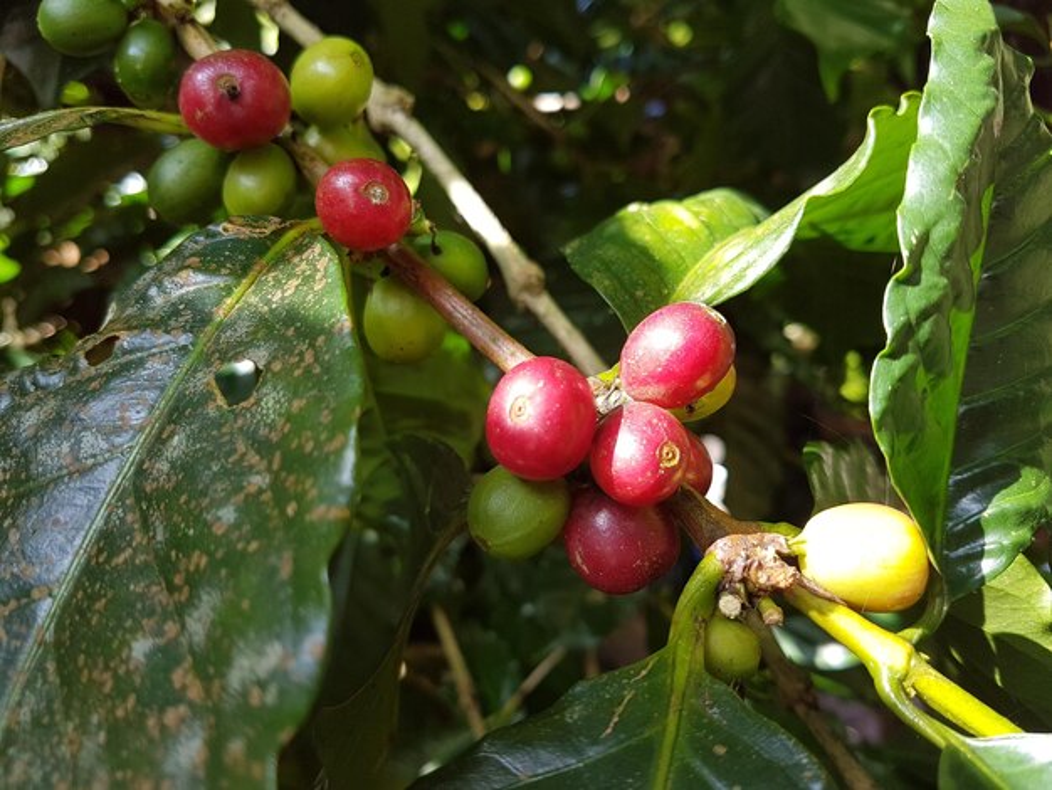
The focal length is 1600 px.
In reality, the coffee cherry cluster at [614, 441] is 4 centimetres wide.
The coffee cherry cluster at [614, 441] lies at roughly 19 centimetres from the camera.
